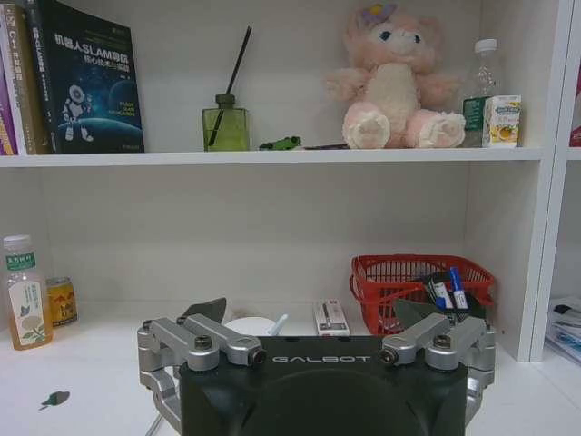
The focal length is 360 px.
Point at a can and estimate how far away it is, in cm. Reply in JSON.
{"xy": [60, 301], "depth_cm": 71.2}
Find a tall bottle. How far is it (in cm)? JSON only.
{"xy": [23, 293], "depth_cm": 61.9}
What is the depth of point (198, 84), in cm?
75.0
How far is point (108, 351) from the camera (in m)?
0.632
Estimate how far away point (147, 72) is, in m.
0.748
